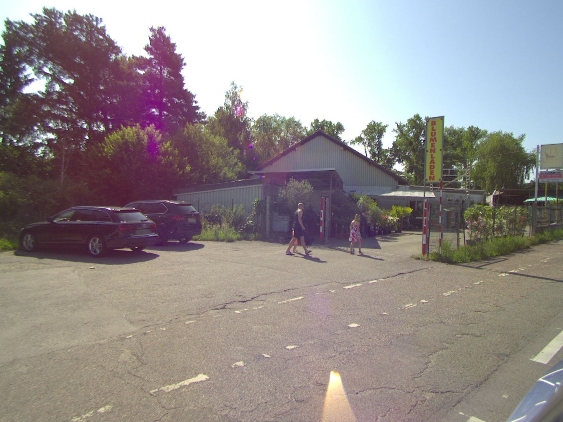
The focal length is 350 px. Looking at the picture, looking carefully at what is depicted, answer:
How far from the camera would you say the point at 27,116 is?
2439 cm

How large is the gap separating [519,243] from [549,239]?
184 inches

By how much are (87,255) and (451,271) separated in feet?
34.1

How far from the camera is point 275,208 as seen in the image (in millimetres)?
20495

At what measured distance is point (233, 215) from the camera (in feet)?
56.6

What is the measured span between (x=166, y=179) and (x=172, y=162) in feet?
3.55

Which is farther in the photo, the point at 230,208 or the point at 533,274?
the point at 230,208

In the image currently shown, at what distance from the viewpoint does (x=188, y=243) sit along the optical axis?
14.2m

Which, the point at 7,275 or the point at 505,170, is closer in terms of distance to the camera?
the point at 7,275

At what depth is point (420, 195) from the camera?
27.5 meters

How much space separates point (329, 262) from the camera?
33.5ft

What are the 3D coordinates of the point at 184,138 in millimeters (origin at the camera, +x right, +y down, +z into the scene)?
(-6719, -4808, 23870)

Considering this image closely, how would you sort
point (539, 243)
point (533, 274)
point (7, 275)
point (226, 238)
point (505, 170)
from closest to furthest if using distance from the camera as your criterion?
point (7, 275) < point (533, 274) < point (226, 238) < point (539, 243) < point (505, 170)

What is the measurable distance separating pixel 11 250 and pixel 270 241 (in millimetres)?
9510

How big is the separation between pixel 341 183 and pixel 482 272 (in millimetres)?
18588

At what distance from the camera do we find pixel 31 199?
1442 cm

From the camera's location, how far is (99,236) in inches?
398

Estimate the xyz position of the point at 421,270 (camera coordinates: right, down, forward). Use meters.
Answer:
(3.67, 1.51, 9.35)

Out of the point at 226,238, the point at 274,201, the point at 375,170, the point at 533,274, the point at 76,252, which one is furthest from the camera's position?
the point at 375,170

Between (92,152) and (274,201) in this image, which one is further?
(274,201)

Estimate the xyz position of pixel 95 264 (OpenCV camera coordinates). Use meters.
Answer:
(-4.81, 1.34, 8.87)

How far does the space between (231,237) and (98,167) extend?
8.94 m

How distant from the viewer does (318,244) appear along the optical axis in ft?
47.3
